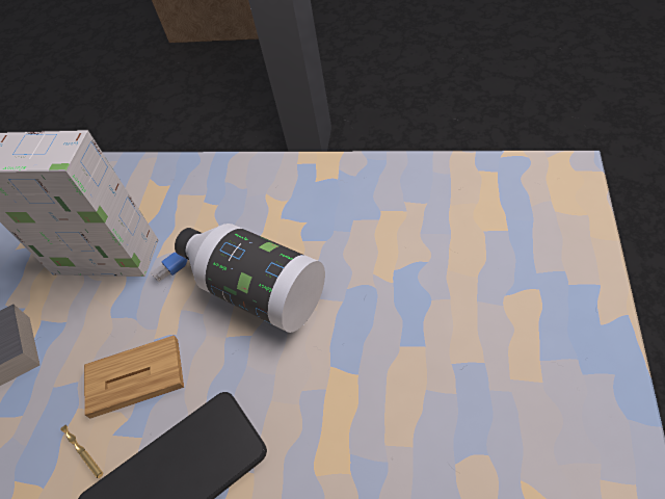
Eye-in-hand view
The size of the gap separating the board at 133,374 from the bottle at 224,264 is 5.0cm.
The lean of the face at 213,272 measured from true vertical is 41 deg.
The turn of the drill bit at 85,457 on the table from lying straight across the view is 42 deg.
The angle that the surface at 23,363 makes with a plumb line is 0 deg.
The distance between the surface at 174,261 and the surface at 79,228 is 9.5cm.
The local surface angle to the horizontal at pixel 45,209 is 90 deg.
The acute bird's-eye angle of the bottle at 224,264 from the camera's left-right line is 31 deg.
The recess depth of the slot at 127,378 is 0.5cm.
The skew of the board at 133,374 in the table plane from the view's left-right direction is 17 deg.
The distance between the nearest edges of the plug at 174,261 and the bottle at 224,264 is 1.2cm.
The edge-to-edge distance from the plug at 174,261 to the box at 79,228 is 1.0cm.
